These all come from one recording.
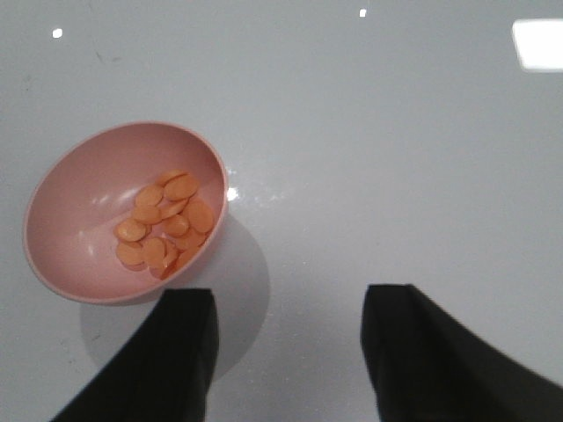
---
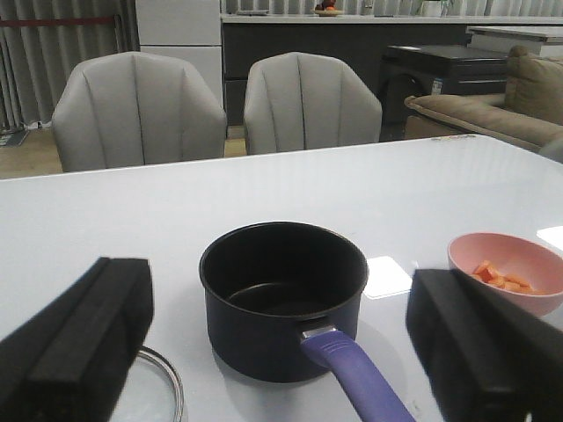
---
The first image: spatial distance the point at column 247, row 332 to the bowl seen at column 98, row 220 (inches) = 5.5
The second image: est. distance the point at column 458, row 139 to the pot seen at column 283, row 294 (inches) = 32.3
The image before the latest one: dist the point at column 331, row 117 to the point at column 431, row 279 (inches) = 6.4
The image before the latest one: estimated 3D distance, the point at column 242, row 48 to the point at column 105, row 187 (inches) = 8.0
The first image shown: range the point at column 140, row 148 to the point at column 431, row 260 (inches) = 9.0
